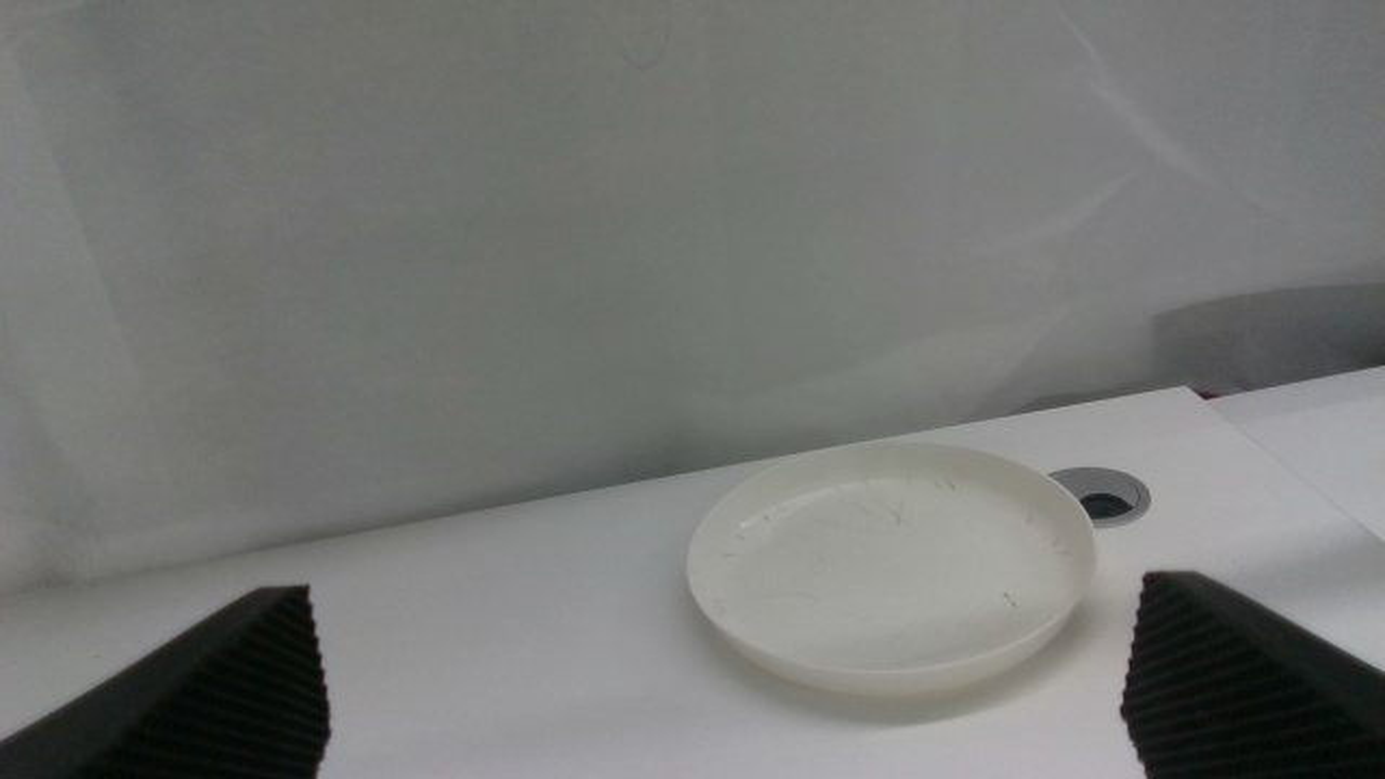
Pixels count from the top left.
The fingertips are seven inches off the table.
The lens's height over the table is ten inches.
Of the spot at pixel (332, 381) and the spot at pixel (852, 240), the spot at pixel (852, 240) is higher.
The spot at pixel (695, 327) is three inches above the table.
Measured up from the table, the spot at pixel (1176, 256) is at three inches.
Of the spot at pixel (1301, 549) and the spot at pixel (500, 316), the spot at pixel (1301, 549) is lower.
